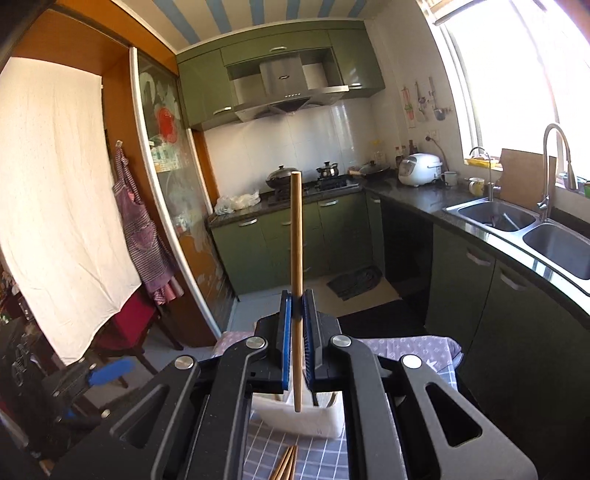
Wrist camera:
Estimate, in the real 3D scene, the distance from the surface at x=351, y=97 to the chopstick seen at x=297, y=266.
About 229.9 centimeters
The chopstick seen at x=297, y=266 vs the surface at x=204, y=349, which is nearer the lens?
The chopstick seen at x=297, y=266
Estimate, in the real 3D scene, the distance from the surface at x=204, y=349 to the surface at x=485, y=273.
About 175.6 centimeters
How far from the camera would you say the surface at x=351, y=97 is?
About 183.4 centimeters
